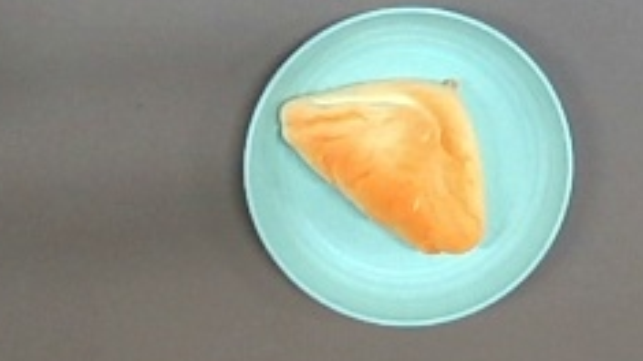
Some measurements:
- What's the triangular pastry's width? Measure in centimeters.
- 9 centimeters.
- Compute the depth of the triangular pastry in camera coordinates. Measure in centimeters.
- 62 centimeters.
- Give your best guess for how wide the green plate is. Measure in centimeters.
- 20 centimeters.
